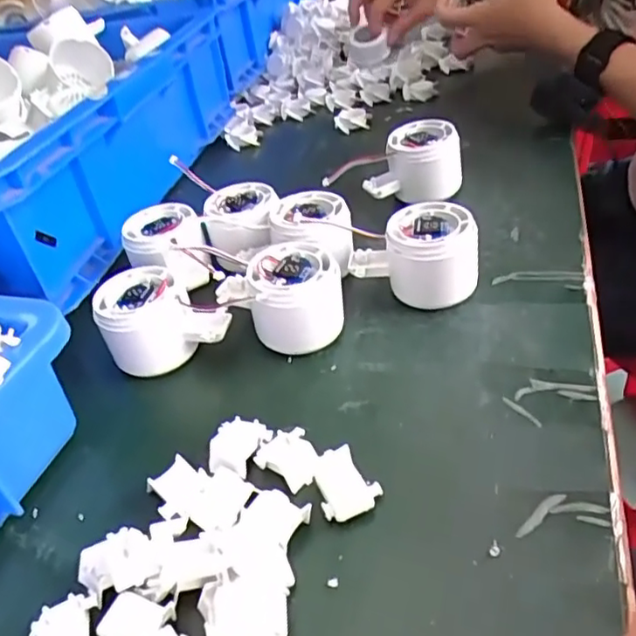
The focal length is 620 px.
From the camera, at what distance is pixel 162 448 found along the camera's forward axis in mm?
357

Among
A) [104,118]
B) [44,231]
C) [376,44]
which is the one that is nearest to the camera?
[44,231]

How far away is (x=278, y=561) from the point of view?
0.908 ft

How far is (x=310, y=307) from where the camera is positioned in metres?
0.369

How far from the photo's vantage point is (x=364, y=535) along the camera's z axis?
287 millimetres

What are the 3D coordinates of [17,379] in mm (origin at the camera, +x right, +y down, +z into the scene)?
(-143, 29, 297)

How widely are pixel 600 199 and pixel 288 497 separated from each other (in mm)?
688

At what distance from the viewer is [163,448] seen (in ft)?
1.169

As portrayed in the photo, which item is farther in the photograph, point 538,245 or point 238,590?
point 538,245

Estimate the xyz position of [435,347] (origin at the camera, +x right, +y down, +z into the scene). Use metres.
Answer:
(0.073, 0.018, 0.383)

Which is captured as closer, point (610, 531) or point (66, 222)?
point (610, 531)

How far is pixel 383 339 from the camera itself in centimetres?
39.9

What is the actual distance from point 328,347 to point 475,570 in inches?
6.54

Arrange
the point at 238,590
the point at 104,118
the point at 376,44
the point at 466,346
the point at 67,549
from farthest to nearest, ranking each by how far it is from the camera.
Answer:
the point at 376,44 > the point at 104,118 > the point at 466,346 > the point at 67,549 > the point at 238,590

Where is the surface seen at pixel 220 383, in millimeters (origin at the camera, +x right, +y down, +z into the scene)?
(-61, 41, 388)

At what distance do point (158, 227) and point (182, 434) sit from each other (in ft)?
0.554

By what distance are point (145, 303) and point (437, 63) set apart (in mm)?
550

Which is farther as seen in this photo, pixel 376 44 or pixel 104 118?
pixel 376 44

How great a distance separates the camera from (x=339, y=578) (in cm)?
27.4

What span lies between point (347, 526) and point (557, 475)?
0.103m

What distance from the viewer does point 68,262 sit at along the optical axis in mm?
461

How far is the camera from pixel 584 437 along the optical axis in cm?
31.3

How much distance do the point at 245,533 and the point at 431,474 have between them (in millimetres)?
95
